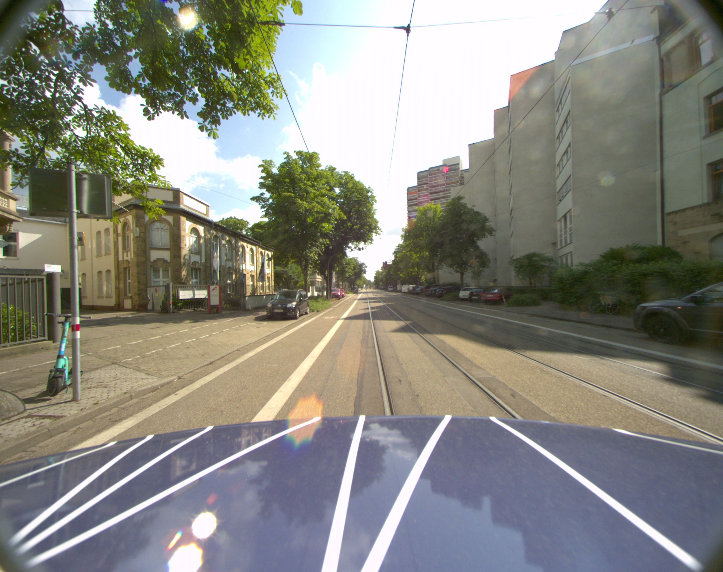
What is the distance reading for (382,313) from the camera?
16.2m

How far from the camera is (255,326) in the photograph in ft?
40.6

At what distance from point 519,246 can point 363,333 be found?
90.4 ft

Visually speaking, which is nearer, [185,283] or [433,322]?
[433,322]

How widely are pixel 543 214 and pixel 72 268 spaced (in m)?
50.5

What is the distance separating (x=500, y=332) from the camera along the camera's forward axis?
8881 mm

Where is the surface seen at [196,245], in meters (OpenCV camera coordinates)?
(-14.69, -3.85, 22.37)

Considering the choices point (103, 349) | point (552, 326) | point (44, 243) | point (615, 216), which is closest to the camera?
point (103, 349)

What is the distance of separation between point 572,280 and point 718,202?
715 cm

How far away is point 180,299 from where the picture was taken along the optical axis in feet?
55.3

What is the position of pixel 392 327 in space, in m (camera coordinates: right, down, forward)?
(1.21, 1.59, 10.55)

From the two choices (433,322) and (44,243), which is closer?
(433,322)

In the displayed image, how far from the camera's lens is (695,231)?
13331mm

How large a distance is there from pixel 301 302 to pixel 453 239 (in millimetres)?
21510

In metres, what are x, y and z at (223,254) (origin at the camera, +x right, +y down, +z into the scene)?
(-14.37, -3.51, 26.18)

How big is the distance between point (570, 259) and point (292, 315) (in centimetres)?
2483

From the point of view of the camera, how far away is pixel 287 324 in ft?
42.8

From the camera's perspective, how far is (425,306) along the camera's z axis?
2085cm

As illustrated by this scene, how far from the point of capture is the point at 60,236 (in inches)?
1022

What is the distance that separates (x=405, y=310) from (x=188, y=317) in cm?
1327

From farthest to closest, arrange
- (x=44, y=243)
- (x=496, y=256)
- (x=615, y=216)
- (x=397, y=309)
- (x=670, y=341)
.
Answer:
(x=496, y=256), (x=44, y=243), (x=615, y=216), (x=397, y=309), (x=670, y=341)

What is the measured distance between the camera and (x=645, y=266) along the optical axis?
11924 mm

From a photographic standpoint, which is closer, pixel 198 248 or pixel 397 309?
pixel 397 309
